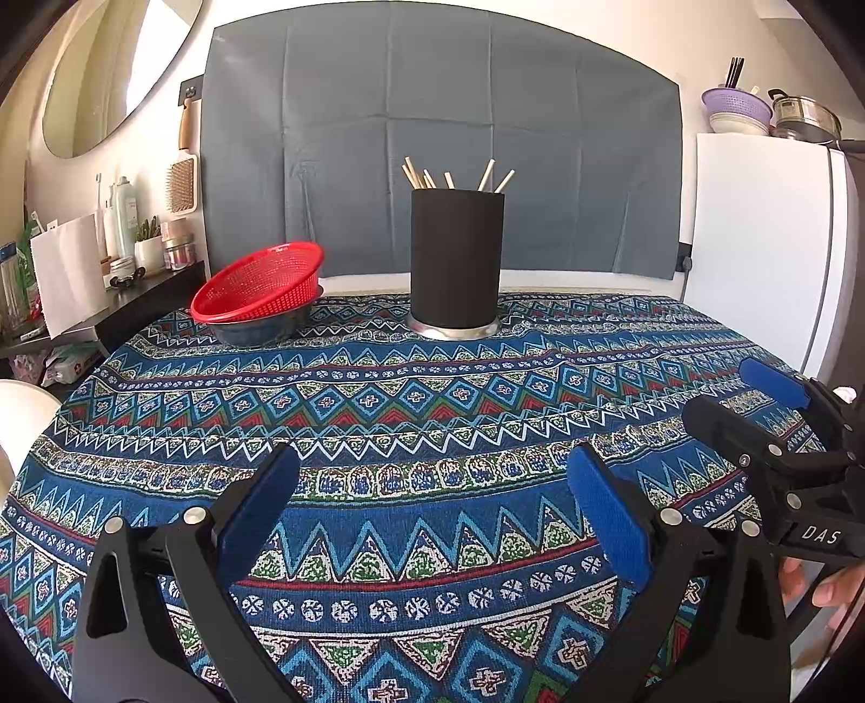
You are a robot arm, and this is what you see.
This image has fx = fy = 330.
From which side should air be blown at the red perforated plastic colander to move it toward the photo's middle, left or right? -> Left.
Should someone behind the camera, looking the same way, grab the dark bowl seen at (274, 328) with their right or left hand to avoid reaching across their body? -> Left.
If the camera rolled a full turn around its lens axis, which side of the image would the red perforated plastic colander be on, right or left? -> Left.
